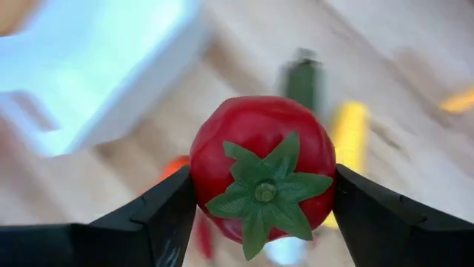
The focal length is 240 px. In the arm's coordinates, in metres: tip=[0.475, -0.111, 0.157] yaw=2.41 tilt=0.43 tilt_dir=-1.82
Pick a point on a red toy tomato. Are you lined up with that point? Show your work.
Red toy tomato: at (262, 155)
Where the gripper would land: (263, 176)
Offset right in the image ≈ 0.003 m
Offset up in the image ≈ 0.011 m
Image right, in the arm's axes = (cos(yaw), sin(yaw)) = (cos(2.41), sin(2.41)) = (-0.744, 0.668)
Image up, in the arm's axes = (-sin(yaw), cos(yaw)) = (-0.668, -0.744)
Move = offset right × image right + offset up × image up = 0.003 × (-0.744, 0.668) + 0.011 × (-0.668, -0.744) = (-0.010, -0.006) m
New position = tip + move = (0.475, -0.111) + (-0.010, -0.006) = (0.465, -0.117) m
Length of the move = √((-0.010)² + (-0.006)²) = 0.012 m
Lined up (within 0.02 m)? 0.012 < 0.02, so yes
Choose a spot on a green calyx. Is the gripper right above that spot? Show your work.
Green calyx: at (262, 196)
Where the gripper would land: (263, 176)
Offset right in the image ≈ 0.003 m
Offset up in the image ≈ -0.003 m
Image right, in the arm's axes = (cos(yaw), sin(yaw)) = (cos(2.41), sin(2.41)) = (-0.744, 0.668)
Image up, in the arm's axes = (-sin(yaw), cos(yaw)) = (-0.668, -0.744)
Move = offset right × image right + offset up × image up = 0.003 × (-0.744, 0.668) + (-0.003) × (-0.668, -0.744) = (0.000, 0.004) m
New position = tip + move = (0.475, -0.111) + (0.000, 0.004) = (0.475, -0.107) m
Length of the move = √(0.000² + 0.004²) = 0.004 m
Lined up (within 0.02 m)? 0.004 < 0.02, so yes
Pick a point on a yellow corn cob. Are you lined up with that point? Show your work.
Yellow corn cob: at (349, 133)
Where the gripper would land: (263, 176)
Offset right in the image ≈ 0.064 m
Offset up in the image ≈ 0.023 m
Image right, in the arm's axes = (cos(yaw), sin(yaw)) = (cos(2.41), sin(2.41)) = (-0.744, 0.668)
Image up, in the arm's axes = (-sin(yaw), cos(yaw)) = (-0.668, -0.744)
Move = offset right × image right + offset up × image up = 0.064 × (-0.744, 0.668) + 0.023 × (-0.668, -0.744) = (-0.063, 0.026) m
New position = tip + move = (0.475, -0.111) + (-0.063, 0.026) = (0.412, -0.085) m
Length of the move = √((-0.063)² + 0.026²) = 0.068 m
Lined up (within 0.02 m)? 0.068 ≥ 0.02, so no
